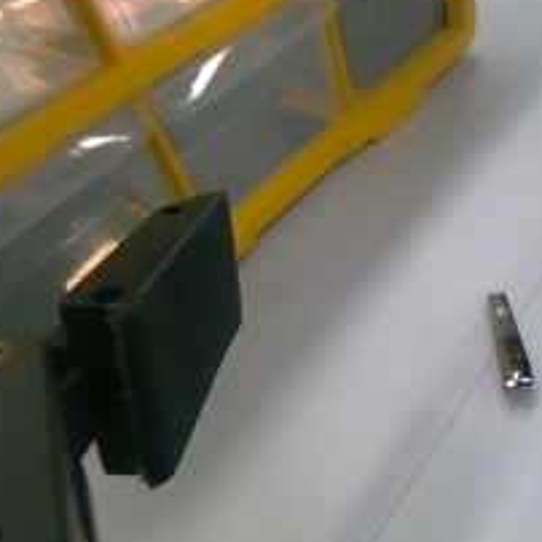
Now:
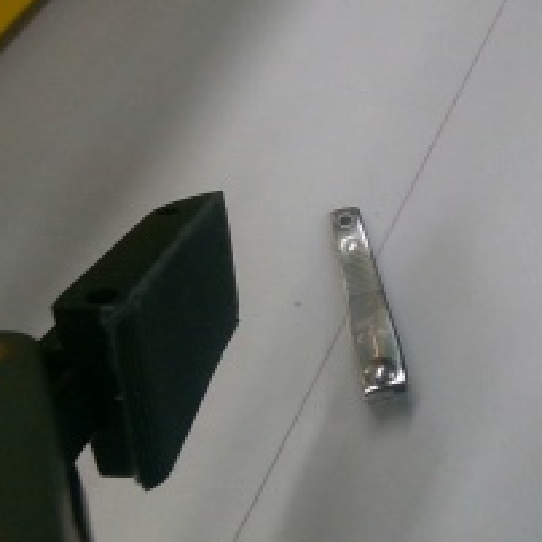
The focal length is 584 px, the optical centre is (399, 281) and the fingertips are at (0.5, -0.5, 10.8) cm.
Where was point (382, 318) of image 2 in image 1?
[518, 349]
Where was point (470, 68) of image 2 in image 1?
out of view
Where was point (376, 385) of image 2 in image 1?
[513, 381]
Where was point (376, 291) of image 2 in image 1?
[514, 335]
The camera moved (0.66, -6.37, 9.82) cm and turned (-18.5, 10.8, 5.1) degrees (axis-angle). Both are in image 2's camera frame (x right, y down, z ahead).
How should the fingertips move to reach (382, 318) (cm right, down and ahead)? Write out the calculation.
In image 1: (518, 349)
Lens distortion: small
Corrected for the turn = (518, 349) rotated by (18.5, -10.8, -5.1) degrees = (404, 153)
Parallax in y = 153 − 318 = -165 px
Pixels from centre = 153 − 281 = -128 px
Depth = (focal length × move down − pixels from centre × move ahead) ÷ parallax = (584 × (-6.37) − (-128) × 9.82) ÷ (-165) = (-3720.08 − (-1256.96)) ÷ (-165) = -2463.12 ÷ (-165) = 14.9 cm
Right of the camera = (x − centre x) × depth ÷ focal length = (382 − 399) × 14.9 ÷ 584 = -0.4 cm
Down from the camera = (y − centre y) × depth ÷ focal length = (318 − 281) × 14.9 ÷ 584 = 0.9 cm
From the fingertips = (right, down, depth) − fingertips = (-0.4, 0.9, 14.9) − (0.5, -0.5, 10.8) = (-0.9, 1.4, 4.1) cm
Would the fingertips close on that exact spot? no
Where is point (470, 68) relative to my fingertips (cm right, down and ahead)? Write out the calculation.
In image 1: out of view, so can't triangulate
Depth by eye ≈ 19.1 cm
Right of the camera = (x − centre x) × depth ÷ focal length = (470 − 399) × 19.1 ÷ 584 = 2.3 cm
Down from the camera = (y − centre y) × depth ÷ focal length = (68 − 281) × 19.1 ÷ 584 = -7.0 cm
From the fingertips = (right, down, depth) − fingertips = (2.3, -7.0, 19.1) − (0.5, -0.5, 10.8) = (1.8, -6.5, 8.3) cm
Would the fingertips close on that exact spot? no
